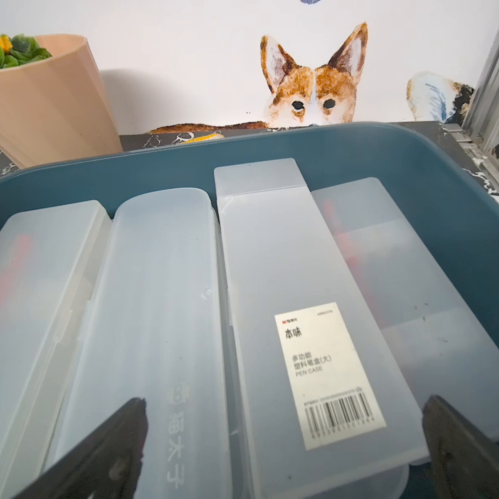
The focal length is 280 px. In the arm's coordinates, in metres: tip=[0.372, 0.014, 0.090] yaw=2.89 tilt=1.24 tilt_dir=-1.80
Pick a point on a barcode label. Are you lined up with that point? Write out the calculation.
Barcode label: at (337, 408)
Spot straight below the gripper: (289, 428)
Error right in the image: about 0.019 m
Error up in the image: about 0.007 m
Image right, in the arm's axes = (cos(yaw), sin(yaw)) = (cos(2.89), sin(2.89)) = (-0.969, 0.249)
Image up, in the arm's axes = (-sin(yaw), cos(yaw)) = (-0.249, -0.969)
Move = error right * image right + error up * image up = 0.019 * (-0.969, 0.249) + 0.007 * (-0.249, -0.969) = (-0.020, -0.002) m
Goal = tip + move = (0.372, 0.014) + (-0.020, -0.002) = (0.352, 0.012) m
Length of the move = sqrt((-0.020)^2 + (-0.002)^2) = 0.02010 m
Lined up (within 0.02 m)? 0.02010 >= 0.02, so no
